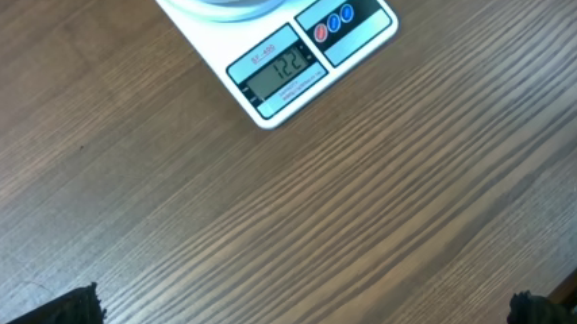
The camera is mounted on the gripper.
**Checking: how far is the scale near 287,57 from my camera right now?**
about 36.6 centimetres

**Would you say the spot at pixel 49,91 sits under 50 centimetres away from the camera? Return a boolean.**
true

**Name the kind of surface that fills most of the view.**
It is a brown surface with a striped wood grain.

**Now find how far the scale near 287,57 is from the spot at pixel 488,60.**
about 18.0 centimetres

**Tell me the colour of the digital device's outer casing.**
The casing is white.

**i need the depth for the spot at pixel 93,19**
about 39.7 centimetres

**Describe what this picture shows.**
A digital scale with a small display sits at the top of a wood-grain surface, with dark gripper tips showing at the bottom corners.

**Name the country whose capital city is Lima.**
Lima is the capital of Peru.

